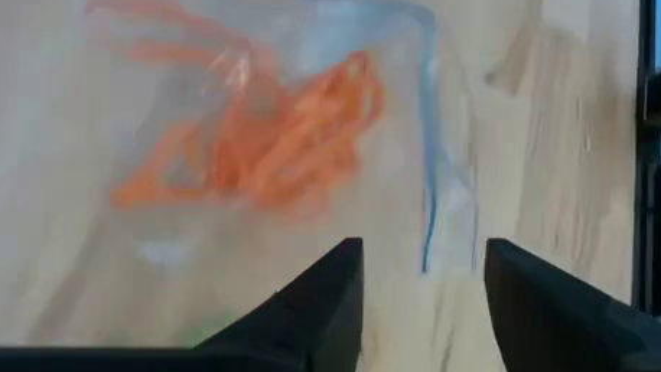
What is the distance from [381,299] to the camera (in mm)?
239

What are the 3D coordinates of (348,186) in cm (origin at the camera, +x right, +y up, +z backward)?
(1.0, 0.0, -24.6)

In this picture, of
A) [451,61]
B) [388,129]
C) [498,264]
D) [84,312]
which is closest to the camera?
[498,264]

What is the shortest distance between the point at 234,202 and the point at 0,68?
11.2 centimetres

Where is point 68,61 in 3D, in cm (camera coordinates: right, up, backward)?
(-11.7, 5.6, -21.6)

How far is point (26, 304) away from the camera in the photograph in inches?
7.57

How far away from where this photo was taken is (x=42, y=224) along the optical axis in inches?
7.87

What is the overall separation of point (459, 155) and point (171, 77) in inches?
6.41

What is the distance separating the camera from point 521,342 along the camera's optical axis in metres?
0.077

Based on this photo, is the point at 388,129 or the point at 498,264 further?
the point at 388,129

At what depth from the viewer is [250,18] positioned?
0.817 ft

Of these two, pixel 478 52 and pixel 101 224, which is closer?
pixel 101 224

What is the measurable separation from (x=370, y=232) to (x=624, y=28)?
0.282 meters

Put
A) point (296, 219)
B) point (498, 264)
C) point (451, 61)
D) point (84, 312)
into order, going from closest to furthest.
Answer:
point (498, 264), point (84, 312), point (296, 219), point (451, 61)

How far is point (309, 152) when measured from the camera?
0.243 meters

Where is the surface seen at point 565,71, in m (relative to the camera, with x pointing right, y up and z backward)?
(0.167, 0.082, -0.318)

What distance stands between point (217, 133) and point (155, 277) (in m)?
0.072

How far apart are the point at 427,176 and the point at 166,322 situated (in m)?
0.151

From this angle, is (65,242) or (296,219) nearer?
(65,242)

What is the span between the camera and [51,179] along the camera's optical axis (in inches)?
8.04

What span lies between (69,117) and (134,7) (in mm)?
62

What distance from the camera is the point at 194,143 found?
0.742 ft

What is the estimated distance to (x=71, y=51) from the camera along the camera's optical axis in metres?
0.218
